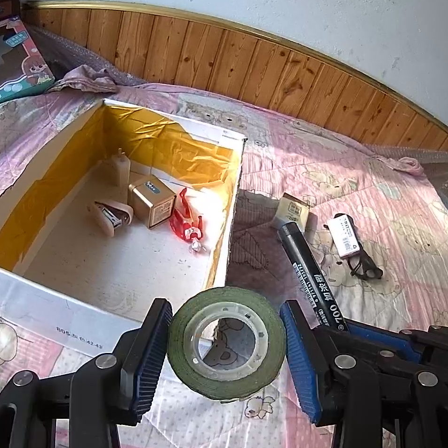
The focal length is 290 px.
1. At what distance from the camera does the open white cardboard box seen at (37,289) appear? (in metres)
In this image, the depth of the open white cardboard box seen at (37,289) is roughly 0.168 m.
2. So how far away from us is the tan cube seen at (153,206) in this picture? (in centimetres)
Along the camera's viewing axis, the tan cube seen at (153,206) is 36.5 cm out.
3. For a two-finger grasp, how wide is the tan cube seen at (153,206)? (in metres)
Edge to edge, the tan cube seen at (153,206) spans 0.069 m.
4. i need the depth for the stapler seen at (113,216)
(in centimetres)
The stapler seen at (113,216) sits 36.4 cm from the camera.
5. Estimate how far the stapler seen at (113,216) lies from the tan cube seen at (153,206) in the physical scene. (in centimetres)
The direct distance between the tan cube seen at (153,206) and the stapler seen at (113,216) works out to 5.7 cm.
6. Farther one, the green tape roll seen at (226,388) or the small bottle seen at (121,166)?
Of the green tape roll seen at (226,388) and the small bottle seen at (121,166), the camera is farther from the small bottle.
